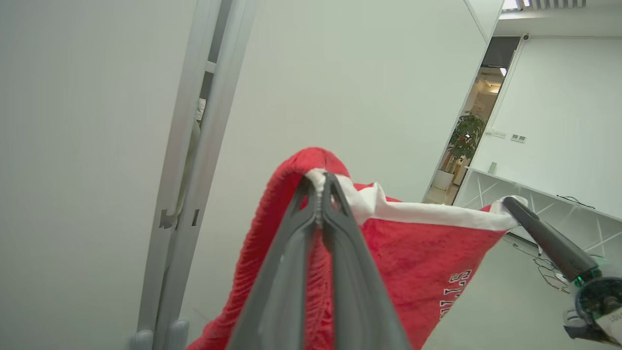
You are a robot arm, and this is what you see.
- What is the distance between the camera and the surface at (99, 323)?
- Depth: 0.393 m.
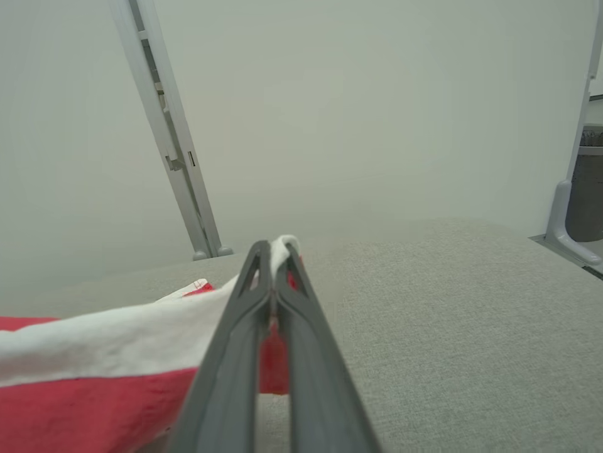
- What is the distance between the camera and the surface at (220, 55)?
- Depth: 0.634 m.
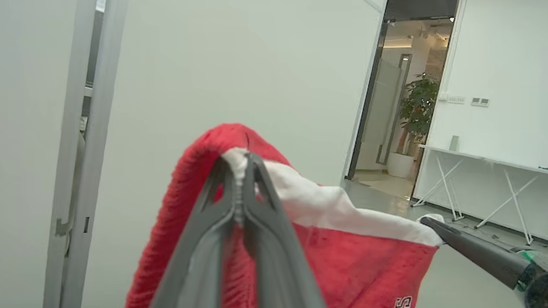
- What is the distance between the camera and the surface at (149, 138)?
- Depth: 0.661 m.
